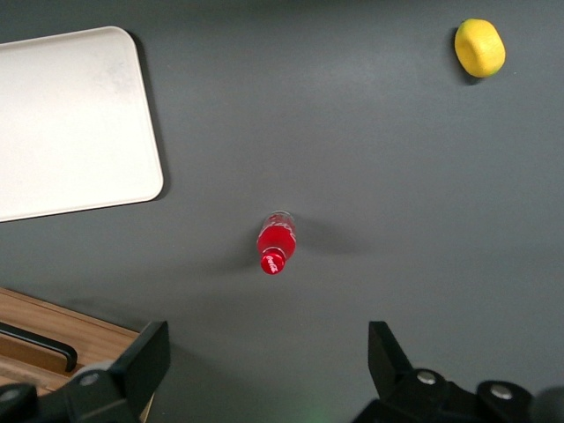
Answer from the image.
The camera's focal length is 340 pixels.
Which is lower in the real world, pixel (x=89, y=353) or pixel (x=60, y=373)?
pixel (x=89, y=353)
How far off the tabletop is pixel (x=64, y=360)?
approx. 117 millimeters
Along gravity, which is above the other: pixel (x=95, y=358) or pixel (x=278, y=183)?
pixel (x=95, y=358)
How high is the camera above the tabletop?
approx. 566 millimeters
